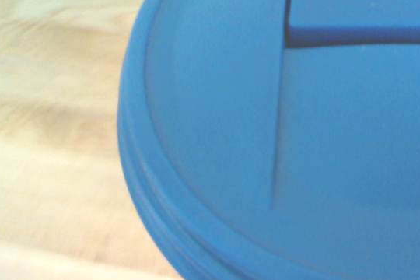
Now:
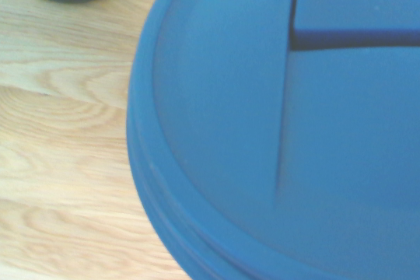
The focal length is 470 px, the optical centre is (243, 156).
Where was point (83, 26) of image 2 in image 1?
out of view
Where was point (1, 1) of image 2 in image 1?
out of view
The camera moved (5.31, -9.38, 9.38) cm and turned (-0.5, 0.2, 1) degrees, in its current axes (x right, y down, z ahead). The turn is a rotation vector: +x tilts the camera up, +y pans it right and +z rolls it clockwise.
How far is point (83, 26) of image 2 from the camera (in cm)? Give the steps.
Match in image 1: out of view, so can't triangulate
Depth ≈ 44.9 cm
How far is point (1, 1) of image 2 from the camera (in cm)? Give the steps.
Match in image 1: out of view, so can't triangulate
Depth ≈ 46.0 cm
